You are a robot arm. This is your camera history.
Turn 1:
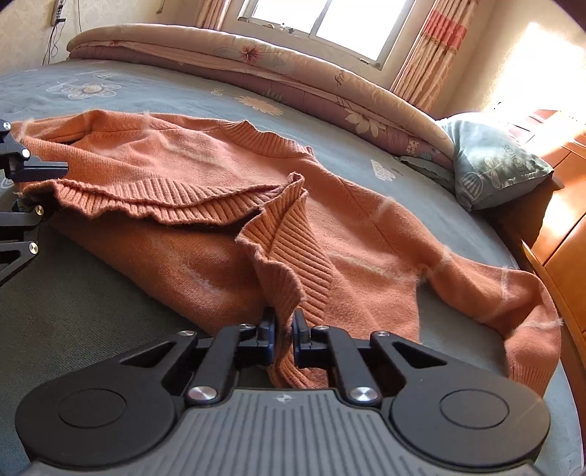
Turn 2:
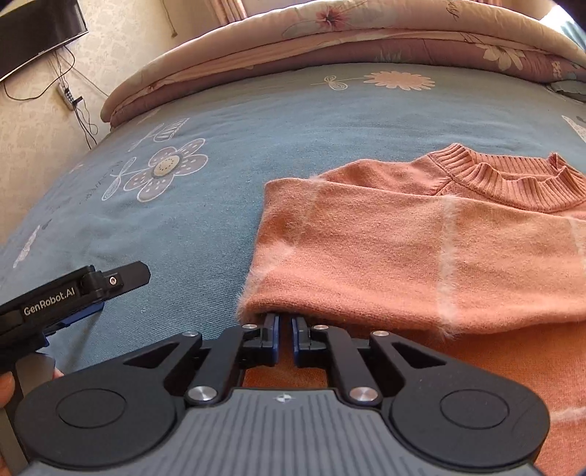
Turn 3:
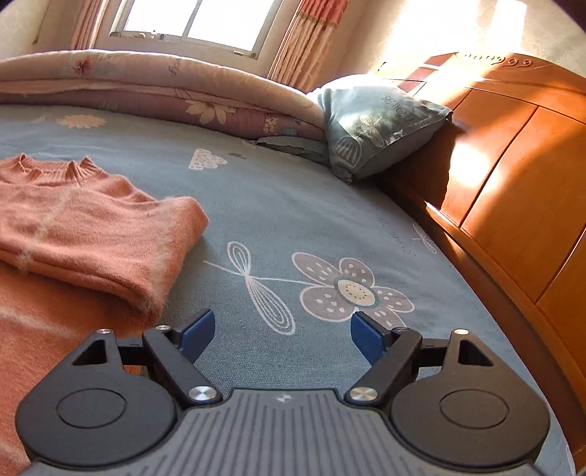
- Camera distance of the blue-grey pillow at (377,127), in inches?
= 25.7
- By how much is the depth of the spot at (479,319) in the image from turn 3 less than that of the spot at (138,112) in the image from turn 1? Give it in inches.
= 2.7
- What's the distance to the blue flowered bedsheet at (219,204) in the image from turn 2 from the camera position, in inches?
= 11.2
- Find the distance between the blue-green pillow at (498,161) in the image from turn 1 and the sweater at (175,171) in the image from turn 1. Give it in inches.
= 37.0
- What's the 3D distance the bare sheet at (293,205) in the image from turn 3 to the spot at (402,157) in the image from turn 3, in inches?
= 17.3
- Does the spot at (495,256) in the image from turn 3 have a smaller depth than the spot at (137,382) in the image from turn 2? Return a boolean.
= False
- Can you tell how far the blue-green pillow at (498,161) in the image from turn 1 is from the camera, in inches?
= 26.1
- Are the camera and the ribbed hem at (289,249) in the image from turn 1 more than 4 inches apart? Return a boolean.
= True
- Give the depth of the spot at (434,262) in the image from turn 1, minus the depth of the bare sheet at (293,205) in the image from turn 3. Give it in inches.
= -6.0
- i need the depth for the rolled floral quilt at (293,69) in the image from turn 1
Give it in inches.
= 31.2
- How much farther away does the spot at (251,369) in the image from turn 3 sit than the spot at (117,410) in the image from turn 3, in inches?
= 5.1
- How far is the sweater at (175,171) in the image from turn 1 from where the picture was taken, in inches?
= 11.9
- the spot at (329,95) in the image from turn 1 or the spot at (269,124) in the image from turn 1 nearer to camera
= spot at (269,124) in the image from turn 1
